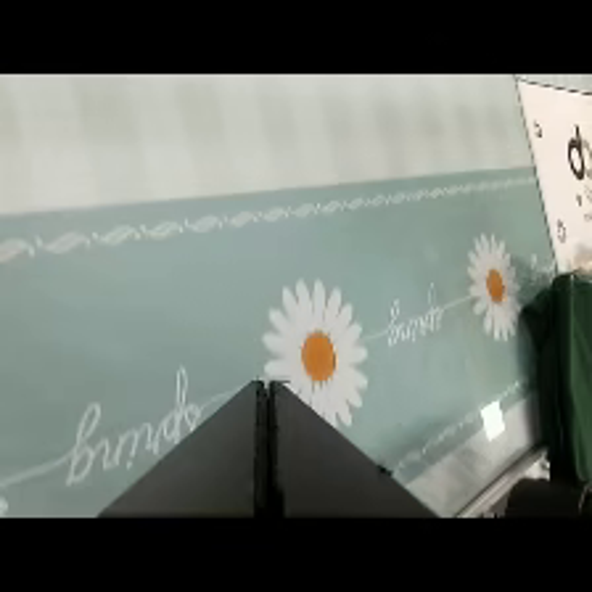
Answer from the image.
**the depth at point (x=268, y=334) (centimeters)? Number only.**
46.7

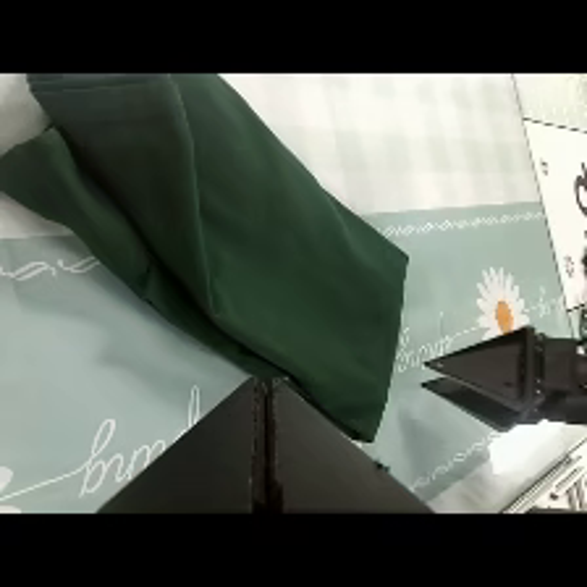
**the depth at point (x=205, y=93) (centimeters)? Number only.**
41.3

